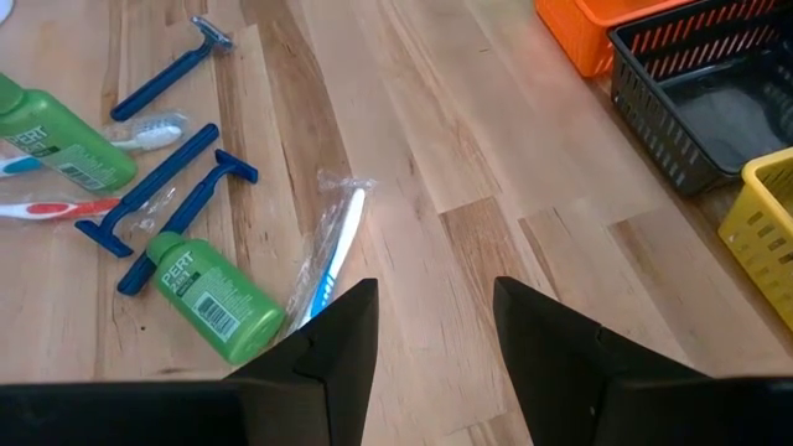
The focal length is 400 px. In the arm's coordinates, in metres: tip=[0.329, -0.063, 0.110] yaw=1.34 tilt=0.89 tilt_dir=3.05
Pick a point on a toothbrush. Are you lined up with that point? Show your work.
Toothbrush: at (324, 292)
Where the gripper would land, going straight down: (460, 368)
Error right in the image ≈ -0.075 m
Error up in the image ≈ 0.041 m
Image right, in the arm's axes = (cos(yaw), sin(yaw)) = (cos(1.34), sin(1.34)) = (0.229, 0.973)
Image up, in the arm's axes = (-sin(yaw), cos(yaw)) = (-0.973, 0.229)
Move = error right × image right + error up × image up = -0.075 × (0.229, 0.973) + 0.041 × (-0.973, 0.229) = (-0.057, -0.064) m
Goal = tip + move = (0.329, -0.063) + (-0.057, -0.064) = (0.272, -0.127) m
Length of the move = √((-0.057)² + (-0.064)²) = 0.086 m
Lined up (within 0.02 m)? 0.086 ≥ 0.02, so no
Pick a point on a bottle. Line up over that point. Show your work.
Bottle: at (42, 128)
Where the gripper would land, going straight down: (460, 368)
Error right in the image ≈ -0.241 m
Error up in the image ≈ 0.129 m
Image right, in the arm's axes = (cos(yaw), sin(yaw)) = (cos(1.34), sin(1.34)) = (0.229, 0.973)
Image up, in the arm's axes = (-sin(yaw), cos(yaw)) = (-0.973, 0.229)
Move = error right × image right + error up × image up = -0.241 × (0.229, 0.973) + 0.129 × (-0.973, 0.229) = (-0.181, -0.205) m
Goal = tip + move = (0.329, -0.063) + (-0.181, -0.205) = (0.148, -0.268) m
Length of the move = √((-0.181)² + (-0.205)²) = 0.273 m
Lined up to begin with (within 0.02 m)? 0.273 ≥ 0.02, so no
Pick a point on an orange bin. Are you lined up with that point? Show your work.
Orange bin: at (579, 20)
Where the gripper would land, going straight down: (460, 368)
Error right in the image ≈ 0.091 m
Error up in the image ≈ 0.203 m
Image right, in the arm's axes = (cos(yaw), sin(yaw)) = (cos(1.34), sin(1.34)) = (0.229, 0.973)
Image up, in the arm's axes = (-sin(yaw), cos(yaw)) = (-0.973, 0.229)
Move = error right × image right + error up × image up = 0.091 × (0.229, 0.973) + 0.203 × (-0.973, 0.229) = (-0.177, 0.135) m
Goal = tip + move = (0.329, -0.063) + (-0.177, 0.135) = (0.152, 0.072) m
Length of the move = √((-0.177)² + 0.135²) = 0.223 m
Lined up (within 0.02 m)? 0.223 ≥ 0.02, so no
